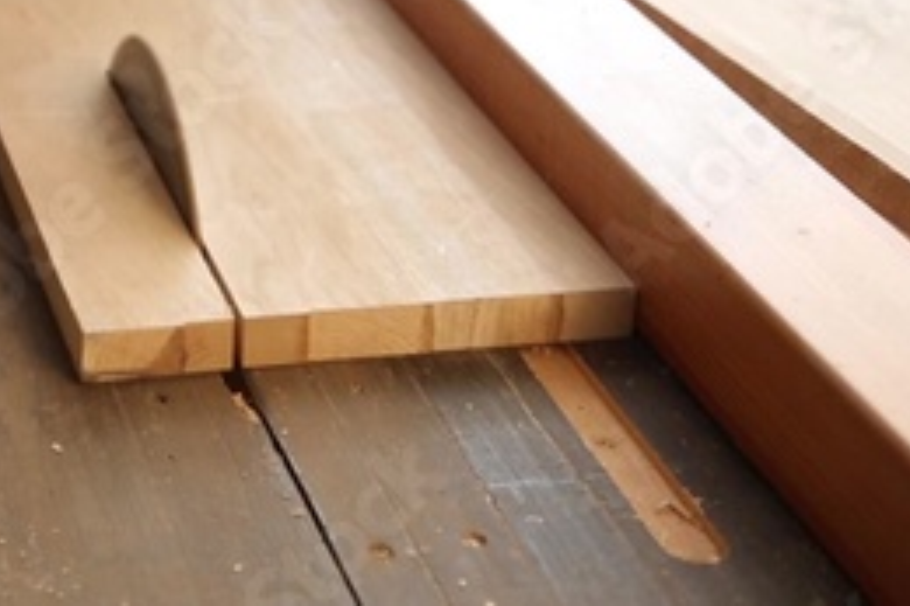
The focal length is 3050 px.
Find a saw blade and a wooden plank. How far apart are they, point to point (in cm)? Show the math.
Saw blade: at (155, 120), depth: about 150.9 cm
Wooden plank: at (260, 120), depth: about 154.0 cm
Difference in the image plane: about 5.3 cm
Depth difference = 154.0 - 150.9 = 3.1 cm
Distance = sqrt(difference in the image plane^2 + depth difference^2) = sqrt(5.3^2 + 3.1^2) = 6.1 cm
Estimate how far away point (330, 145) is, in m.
1.52
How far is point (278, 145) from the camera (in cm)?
151.6
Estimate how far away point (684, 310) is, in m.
1.38
